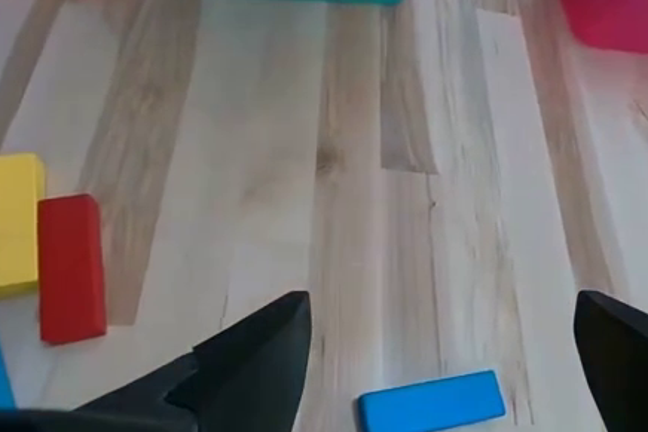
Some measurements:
Q: If a robot that mixes up left and right were told to grab the one on the right in this view, which of the yellow block at 9,174 or the blue block at 415,408 would it grab?
A: the yellow block
Q: Pick the item nearer the photo's left edge: the blue block at 415,408 or the yellow block at 9,174?
A: the yellow block
